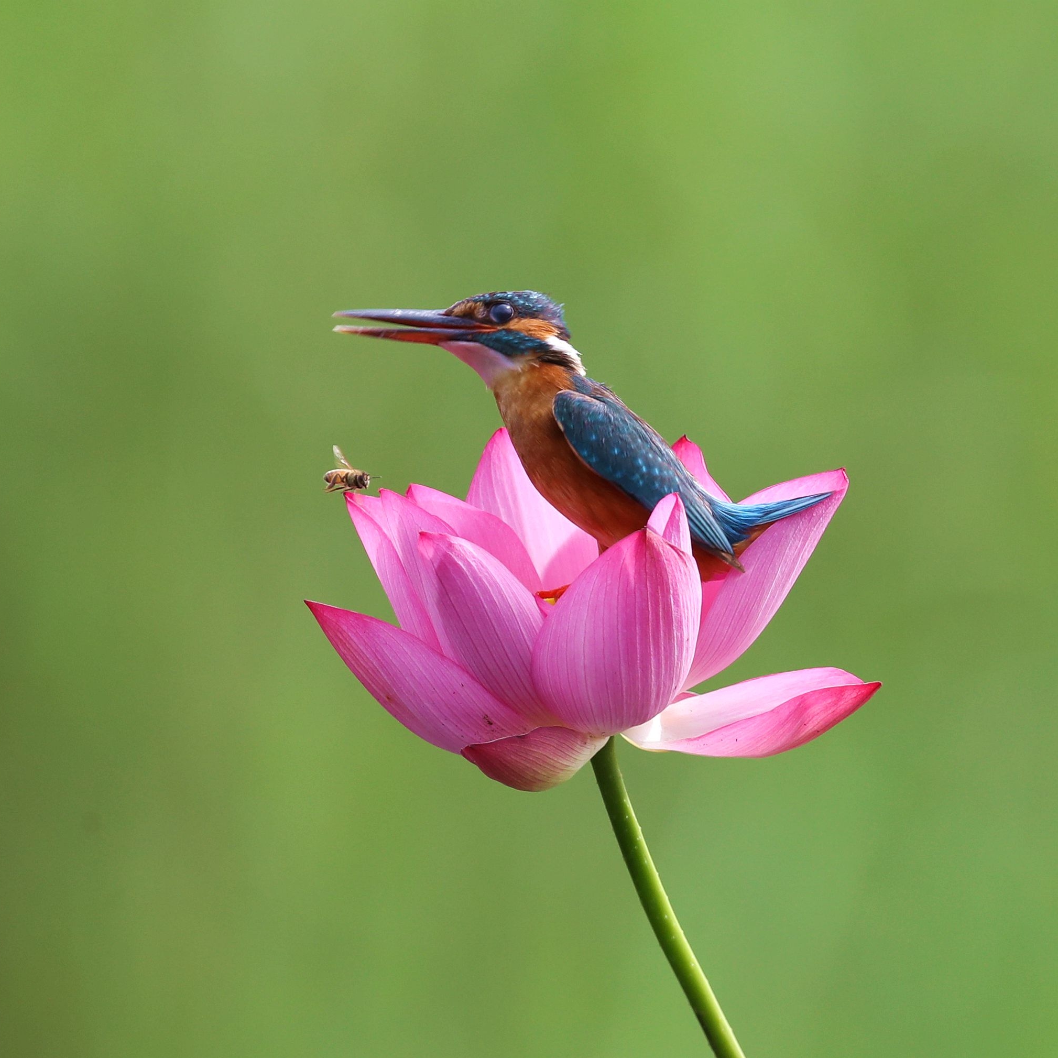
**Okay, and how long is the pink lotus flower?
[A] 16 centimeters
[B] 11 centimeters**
[A]

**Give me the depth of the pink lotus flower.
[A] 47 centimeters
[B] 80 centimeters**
[A]

